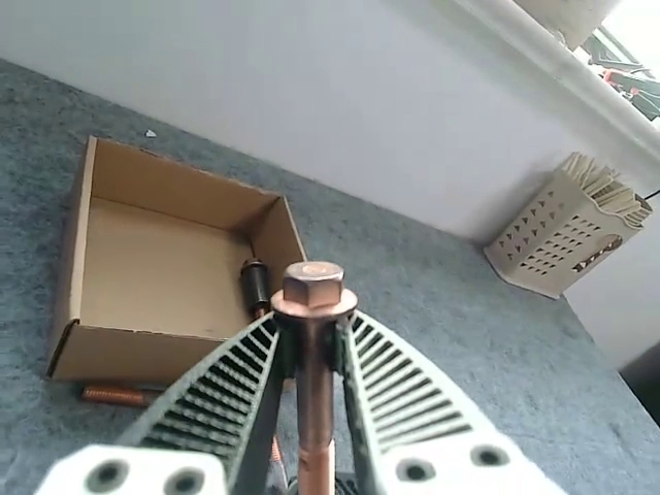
Could you tell me whether the off-white perforated holder at <562, 233> would fit into a gap 7 centimeters wide? Yes or no?
=> no
For this photo, is the copper bolt at <315, 385> or the off-white perforated holder at <562, 233> closer to the camera?
=> copper bolt
